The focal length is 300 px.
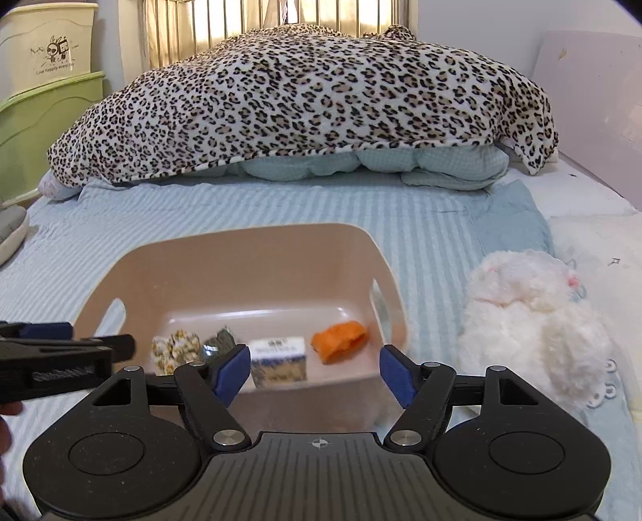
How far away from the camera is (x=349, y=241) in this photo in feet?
1.081

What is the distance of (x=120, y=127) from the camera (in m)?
0.651

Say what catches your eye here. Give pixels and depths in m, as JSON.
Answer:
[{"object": "white plush toy", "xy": [534, 321], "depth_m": 0.233}, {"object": "blue-and-white tissue pack", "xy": [279, 361], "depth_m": 0.225}, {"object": "beige plastic basket", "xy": [249, 249], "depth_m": 0.340}, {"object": "green cloth", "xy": [221, 339], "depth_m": 0.317}, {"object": "yellow-flowered cloth", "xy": [175, 349], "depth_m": 0.314}]

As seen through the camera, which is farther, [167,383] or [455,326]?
[455,326]

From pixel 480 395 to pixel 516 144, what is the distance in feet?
2.513

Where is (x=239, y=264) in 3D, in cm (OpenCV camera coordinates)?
(-9.5, -2.1, 35.0)

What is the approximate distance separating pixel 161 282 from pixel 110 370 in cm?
24.6

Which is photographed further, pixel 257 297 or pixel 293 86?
pixel 293 86

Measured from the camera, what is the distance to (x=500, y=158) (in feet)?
1.955

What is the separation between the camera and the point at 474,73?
0.473 metres

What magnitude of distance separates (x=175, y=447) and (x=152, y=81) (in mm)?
978

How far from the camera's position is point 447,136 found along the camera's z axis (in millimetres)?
551

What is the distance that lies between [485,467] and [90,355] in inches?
6.56

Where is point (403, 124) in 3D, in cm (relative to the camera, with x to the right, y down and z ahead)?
(18.1, -33.9, 56.4)

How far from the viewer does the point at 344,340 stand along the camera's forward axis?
0.306 m

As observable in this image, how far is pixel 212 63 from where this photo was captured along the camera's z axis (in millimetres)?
621

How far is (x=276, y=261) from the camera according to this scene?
35.1 cm

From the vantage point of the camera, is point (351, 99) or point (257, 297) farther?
point (351, 99)
